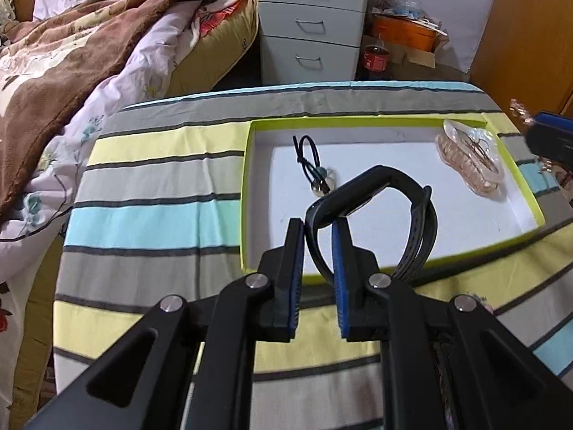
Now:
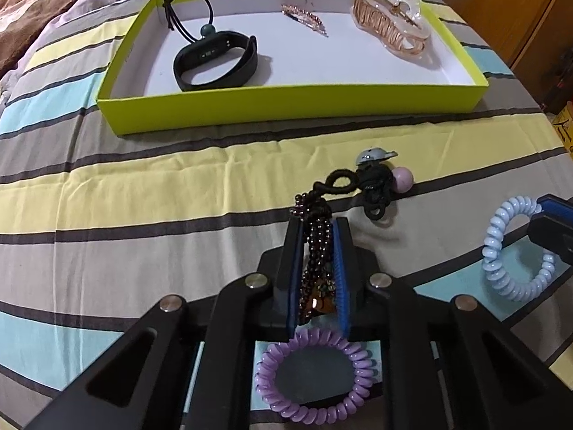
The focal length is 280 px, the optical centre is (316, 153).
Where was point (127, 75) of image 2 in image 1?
[249, 229]
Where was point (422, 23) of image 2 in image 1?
[499, 164]
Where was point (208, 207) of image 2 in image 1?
[356, 351]
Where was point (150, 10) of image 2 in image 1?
[252, 138]
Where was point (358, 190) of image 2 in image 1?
hidden
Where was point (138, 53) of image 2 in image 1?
[251, 193]
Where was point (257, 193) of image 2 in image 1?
hidden
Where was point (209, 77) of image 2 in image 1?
hidden
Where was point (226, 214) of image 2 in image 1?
[371, 354]
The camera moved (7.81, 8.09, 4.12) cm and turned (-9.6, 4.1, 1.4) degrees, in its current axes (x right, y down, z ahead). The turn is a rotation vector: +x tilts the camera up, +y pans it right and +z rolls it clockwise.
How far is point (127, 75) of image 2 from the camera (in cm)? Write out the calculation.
In image 1: (249, 229)
Lens distortion: too large to triangulate
Depth ~ 17.4 cm
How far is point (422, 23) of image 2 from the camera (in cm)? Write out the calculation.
In image 1: (499, 164)
Lens distortion: too large to triangulate
Depth ~ 21.8 cm
